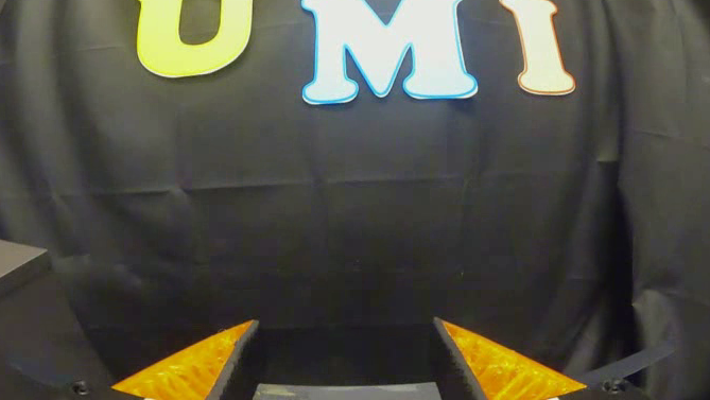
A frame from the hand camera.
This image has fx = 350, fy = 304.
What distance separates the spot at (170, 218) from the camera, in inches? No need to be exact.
Estimated at 27 in.
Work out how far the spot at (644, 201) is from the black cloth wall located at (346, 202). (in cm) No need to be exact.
Straight line: 67 cm.
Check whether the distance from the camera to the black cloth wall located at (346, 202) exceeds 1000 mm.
nope
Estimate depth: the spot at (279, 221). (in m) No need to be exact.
0.71 m, roughly.
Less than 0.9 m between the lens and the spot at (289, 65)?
yep
